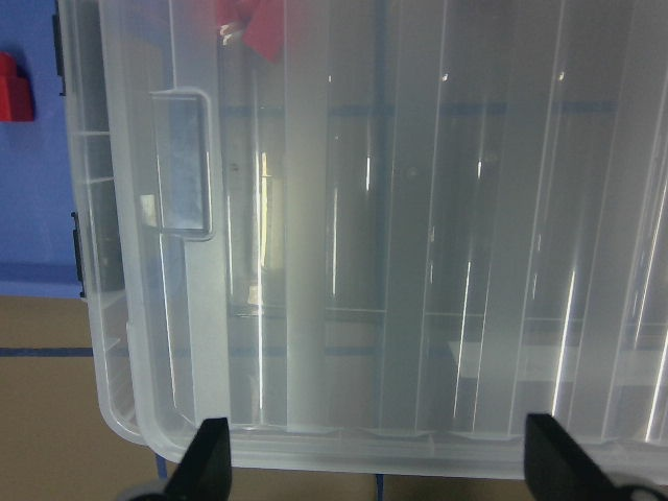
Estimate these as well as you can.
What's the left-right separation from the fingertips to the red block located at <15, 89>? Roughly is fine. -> left 29 cm
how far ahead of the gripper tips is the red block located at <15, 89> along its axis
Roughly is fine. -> 27 cm
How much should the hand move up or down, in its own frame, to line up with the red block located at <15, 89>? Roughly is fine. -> up 17 cm
